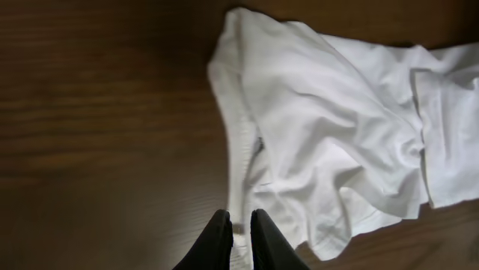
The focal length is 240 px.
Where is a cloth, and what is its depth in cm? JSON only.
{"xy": [318, 93], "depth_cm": 24.9}
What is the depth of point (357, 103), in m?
0.257
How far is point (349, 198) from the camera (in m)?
0.253
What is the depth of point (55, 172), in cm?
20.9
